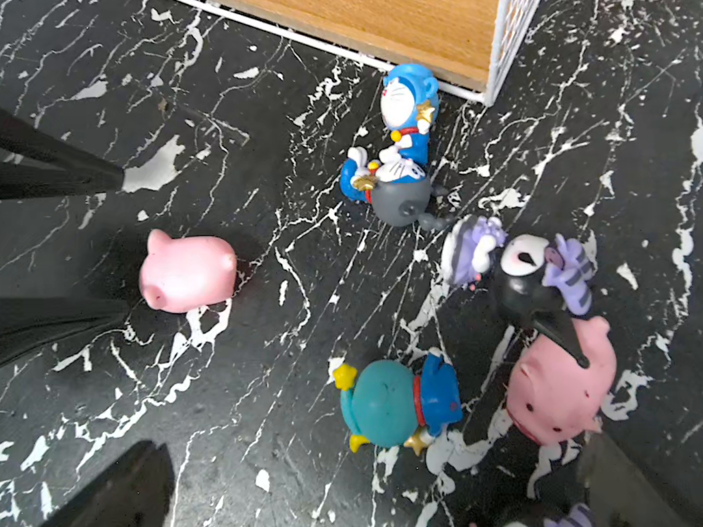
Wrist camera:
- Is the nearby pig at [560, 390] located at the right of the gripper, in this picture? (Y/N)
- Y.
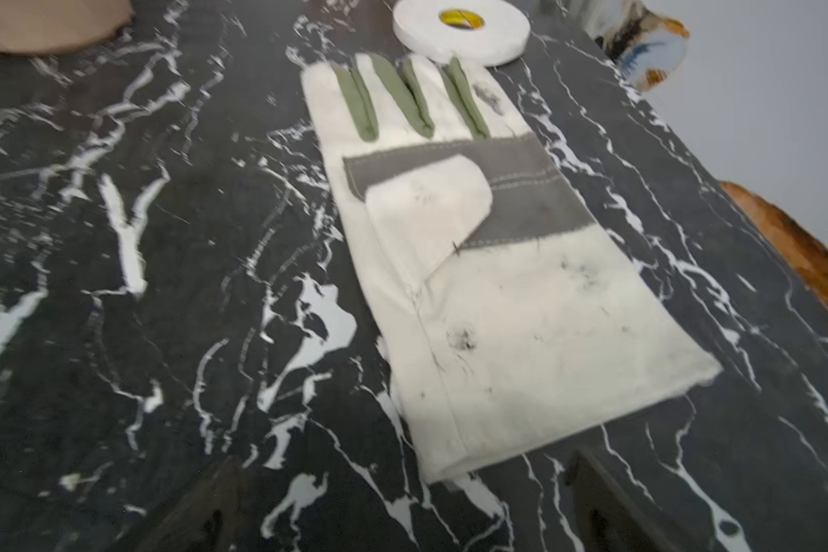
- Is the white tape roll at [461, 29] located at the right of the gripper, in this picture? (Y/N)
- Y.
